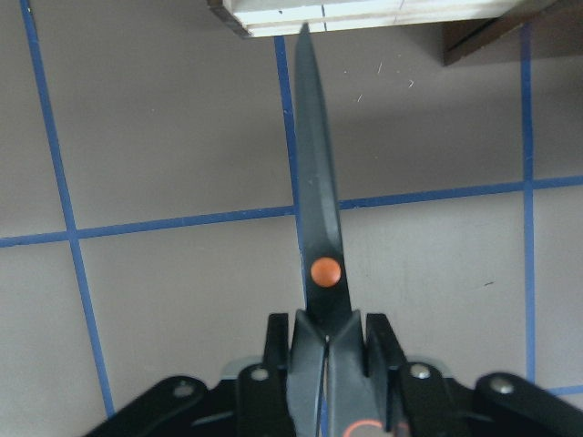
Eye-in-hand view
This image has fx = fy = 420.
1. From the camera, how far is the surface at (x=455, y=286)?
It's 44.8 cm away.
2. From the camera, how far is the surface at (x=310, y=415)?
It's 14.2 cm away.
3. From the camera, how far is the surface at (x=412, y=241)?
It's 44.1 cm away.
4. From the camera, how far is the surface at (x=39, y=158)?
It's 42.7 cm away.
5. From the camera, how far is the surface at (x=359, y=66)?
It's 41.6 cm away.
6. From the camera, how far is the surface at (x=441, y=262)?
It's 44.4 cm away.
